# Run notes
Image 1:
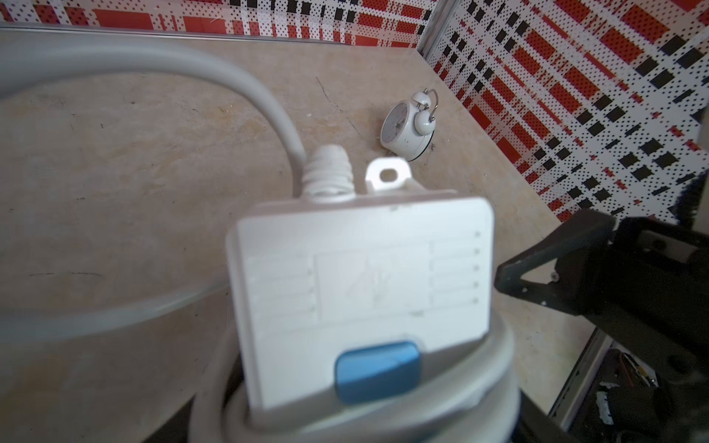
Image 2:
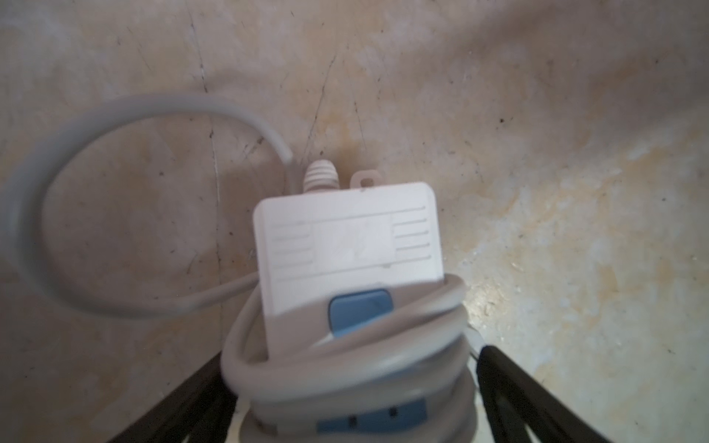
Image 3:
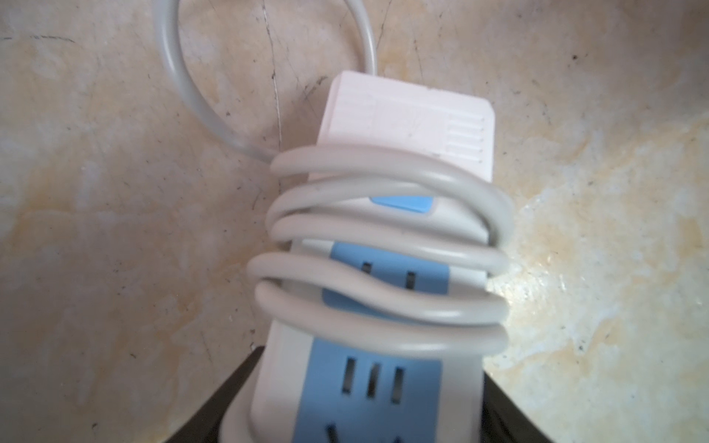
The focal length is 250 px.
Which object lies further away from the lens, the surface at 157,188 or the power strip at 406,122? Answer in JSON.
{"estimate": "surface at 157,188"}

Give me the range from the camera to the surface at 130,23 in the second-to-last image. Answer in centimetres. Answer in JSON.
{"estimate_cm": 12.7}

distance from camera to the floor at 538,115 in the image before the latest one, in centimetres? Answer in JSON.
{"estimate_cm": 14.3}

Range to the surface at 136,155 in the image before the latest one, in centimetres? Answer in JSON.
{"estimate_cm": 12.4}

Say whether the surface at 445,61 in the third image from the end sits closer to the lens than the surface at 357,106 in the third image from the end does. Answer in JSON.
{"estimate": false}

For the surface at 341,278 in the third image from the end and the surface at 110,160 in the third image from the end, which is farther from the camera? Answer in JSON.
{"estimate": "surface at 110,160 in the third image from the end"}

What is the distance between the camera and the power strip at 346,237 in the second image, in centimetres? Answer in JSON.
{"estimate_cm": 7.5}

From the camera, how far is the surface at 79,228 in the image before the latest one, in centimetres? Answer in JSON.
{"estimate_cm": 12.0}

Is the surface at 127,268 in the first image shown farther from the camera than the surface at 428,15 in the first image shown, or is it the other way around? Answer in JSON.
{"estimate": "surface at 428,15 in the first image shown"}

